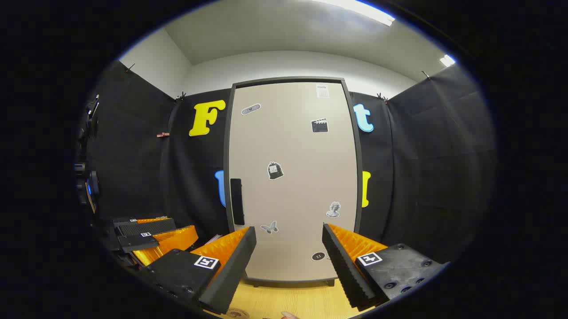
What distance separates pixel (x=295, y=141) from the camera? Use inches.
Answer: roughly 15.1 inches
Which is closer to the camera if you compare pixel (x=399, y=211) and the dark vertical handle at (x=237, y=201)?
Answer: the dark vertical handle at (x=237, y=201)
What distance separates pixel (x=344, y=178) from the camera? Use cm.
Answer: roughly 36.1 centimetres
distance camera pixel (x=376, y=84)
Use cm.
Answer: roughly 109.2 centimetres
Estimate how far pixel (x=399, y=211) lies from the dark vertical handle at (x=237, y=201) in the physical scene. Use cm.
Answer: roughly 113.3 centimetres
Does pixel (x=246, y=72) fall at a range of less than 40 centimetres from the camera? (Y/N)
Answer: N
